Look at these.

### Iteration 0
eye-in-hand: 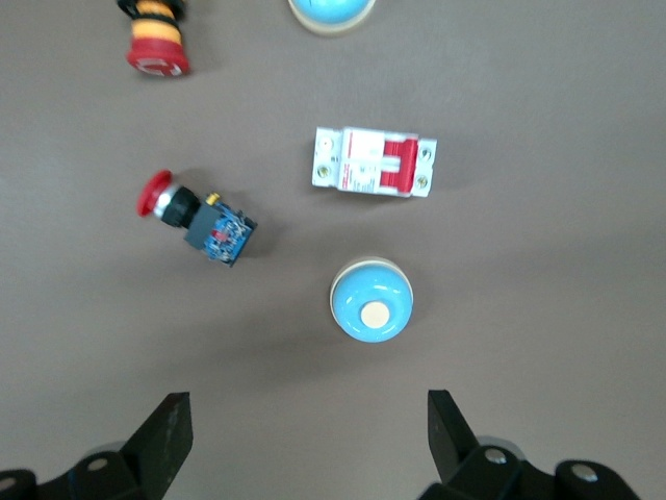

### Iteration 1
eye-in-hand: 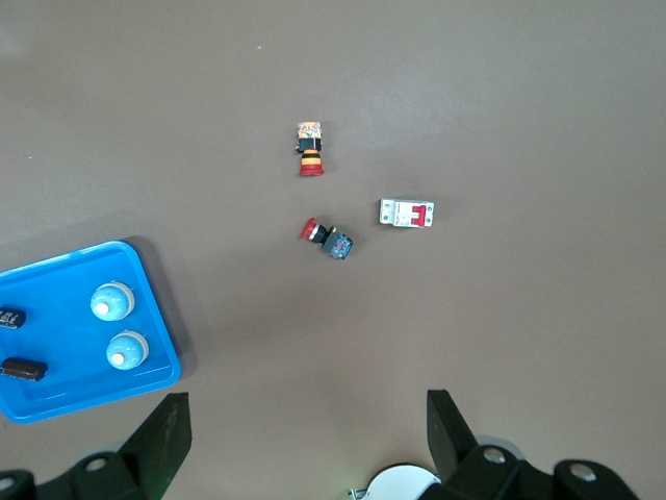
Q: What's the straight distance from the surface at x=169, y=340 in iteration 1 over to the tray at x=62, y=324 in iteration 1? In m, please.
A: Close to 0.20 m.
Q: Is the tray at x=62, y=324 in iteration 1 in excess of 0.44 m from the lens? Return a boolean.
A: True
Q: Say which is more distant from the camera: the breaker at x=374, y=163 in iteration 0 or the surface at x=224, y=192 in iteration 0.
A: The surface at x=224, y=192 in iteration 0 is further away.
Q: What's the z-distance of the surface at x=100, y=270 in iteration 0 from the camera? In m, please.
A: I'd estimate 0.32 m.
